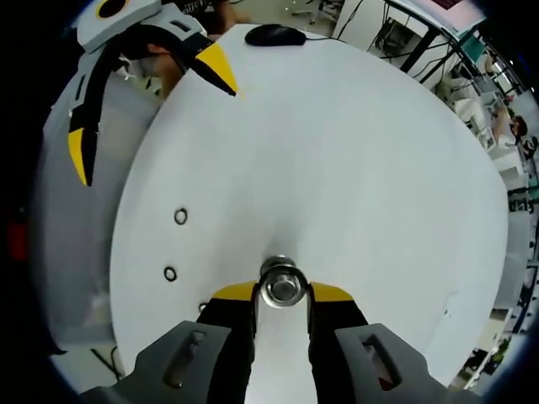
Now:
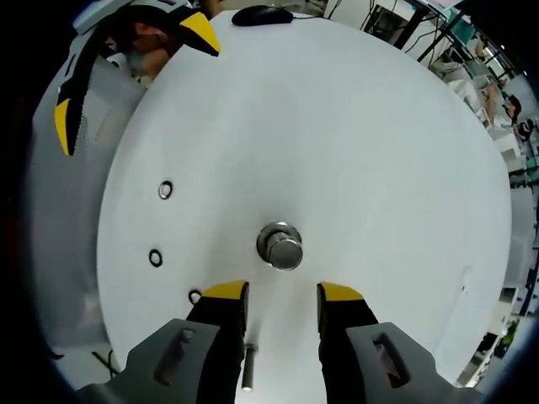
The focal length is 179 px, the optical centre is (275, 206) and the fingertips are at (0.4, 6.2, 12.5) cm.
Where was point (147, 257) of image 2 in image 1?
[162, 273]
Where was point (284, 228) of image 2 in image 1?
[285, 260]
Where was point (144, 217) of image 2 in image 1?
[159, 237]
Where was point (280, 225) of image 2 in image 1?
[283, 258]
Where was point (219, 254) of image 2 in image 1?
[228, 275]
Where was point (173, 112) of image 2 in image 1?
[186, 136]
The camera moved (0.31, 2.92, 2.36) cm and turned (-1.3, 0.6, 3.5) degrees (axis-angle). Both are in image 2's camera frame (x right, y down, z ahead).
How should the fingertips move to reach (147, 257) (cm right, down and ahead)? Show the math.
Match in image 1: (162, 273)
Lens distortion: too large to triangulate
Depth by eye ≈ 14.5 cm
Right of the camera ≈ -13.3 cm
Down from the camera ≈ 5.4 cm
Offset = (right, down, depth) − fingertips = (-13.3, 5.4, 14.5) − (0.4, 6.2, 12.5) = (-13.7, -0.8, 2.0) cm
Between the fingers? no
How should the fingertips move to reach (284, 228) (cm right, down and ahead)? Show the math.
Match in image 1: (285, 260)
Lens distortion: small
Corrected for the turn = (285, 260) rotated by (1.3, -0.6, -3.5) degrees = (286, 255)
Disparity in y = 255 − 228 = 27 px
Pixels from centre = 255 − 206 = 49 px
Depth = (focal length × move down − pixels from centre × move ahead) / disparity = (179 × 2.92 − 49 × 2.36) / 27 = (522.68 − 115.64) / 27 = 407.04 / 27 = 15.1 cm
Right of the camera = (x − centre x) × depth / focal length = (284 − 275) × 15.1 / 179 = 0.8 cm
Down from the camera = (y − centre y) × depth / focal length = (228 − 206) × 15.1 / 179 = 1.9 cm
Offset = (right, down, depth) − fingertips = (0.8, 1.9, 15.1) − (0.4, 6.2, 12.5) = (0.4, -4.3, 2.6) cm
Between the fingers? no
